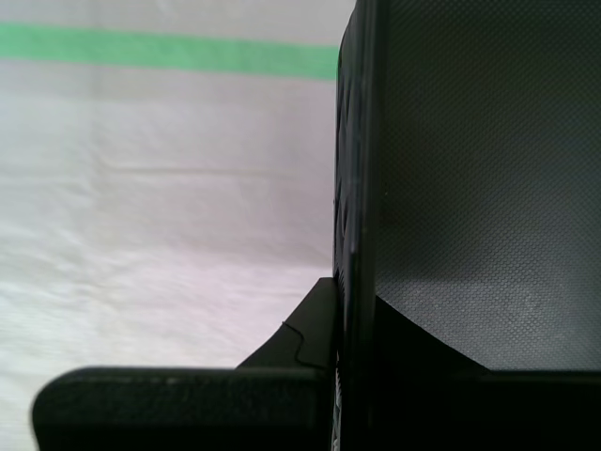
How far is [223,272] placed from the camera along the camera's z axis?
239 millimetres

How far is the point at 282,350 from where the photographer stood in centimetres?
6.2

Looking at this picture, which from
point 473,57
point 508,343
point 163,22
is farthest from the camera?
point 163,22

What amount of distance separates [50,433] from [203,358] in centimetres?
22.8

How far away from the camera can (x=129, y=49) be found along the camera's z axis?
214mm

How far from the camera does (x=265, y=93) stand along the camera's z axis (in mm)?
221

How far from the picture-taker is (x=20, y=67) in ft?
0.69

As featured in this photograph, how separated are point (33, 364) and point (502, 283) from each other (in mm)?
291

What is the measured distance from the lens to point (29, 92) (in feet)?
0.70

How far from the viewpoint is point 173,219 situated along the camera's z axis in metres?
0.23

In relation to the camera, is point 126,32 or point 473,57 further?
point 126,32

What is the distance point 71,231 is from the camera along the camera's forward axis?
0.23 metres

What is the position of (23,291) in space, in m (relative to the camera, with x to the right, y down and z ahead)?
(-0.185, 0.042, 0.236)

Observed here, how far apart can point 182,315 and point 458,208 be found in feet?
0.62

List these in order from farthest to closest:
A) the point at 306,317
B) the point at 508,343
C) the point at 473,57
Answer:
the point at 508,343
the point at 473,57
the point at 306,317

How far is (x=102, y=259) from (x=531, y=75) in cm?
25.0

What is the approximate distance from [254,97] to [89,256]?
0.15 meters

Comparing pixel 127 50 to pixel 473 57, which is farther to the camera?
pixel 127 50

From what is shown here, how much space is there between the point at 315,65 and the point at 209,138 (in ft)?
0.26

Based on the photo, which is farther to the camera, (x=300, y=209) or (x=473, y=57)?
(x=300, y=209)

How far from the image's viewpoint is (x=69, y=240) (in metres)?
0.23

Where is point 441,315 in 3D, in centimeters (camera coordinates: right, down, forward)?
(5.4, 3.5, 14.4)

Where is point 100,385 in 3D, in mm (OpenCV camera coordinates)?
(-19, 15, 34)
